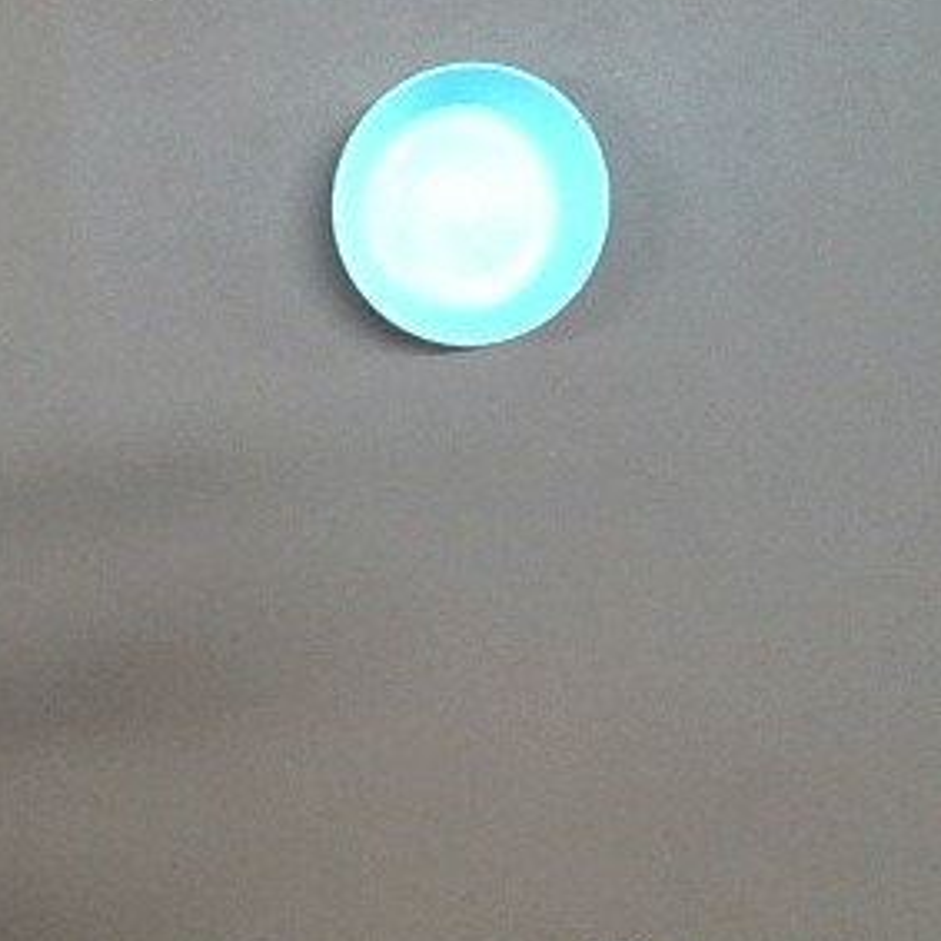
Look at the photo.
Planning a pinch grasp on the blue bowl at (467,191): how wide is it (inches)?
Looks like 4.8 in.
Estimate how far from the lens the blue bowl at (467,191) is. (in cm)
59.5 cm.
